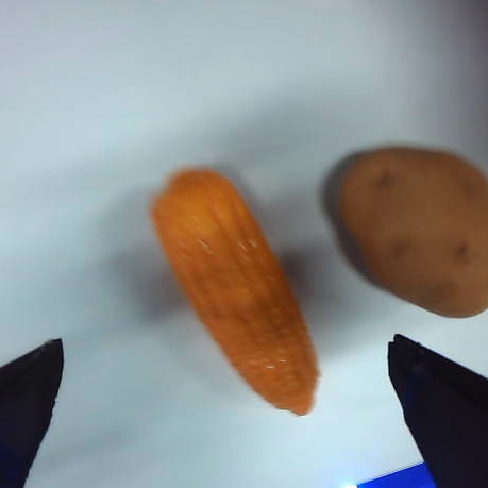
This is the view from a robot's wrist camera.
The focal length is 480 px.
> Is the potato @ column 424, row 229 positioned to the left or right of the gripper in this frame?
Right.
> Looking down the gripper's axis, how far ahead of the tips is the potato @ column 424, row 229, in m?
0.082 m.
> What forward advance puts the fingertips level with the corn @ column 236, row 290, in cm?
8.2 cm.
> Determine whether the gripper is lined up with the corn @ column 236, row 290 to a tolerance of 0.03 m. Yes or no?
Yes.
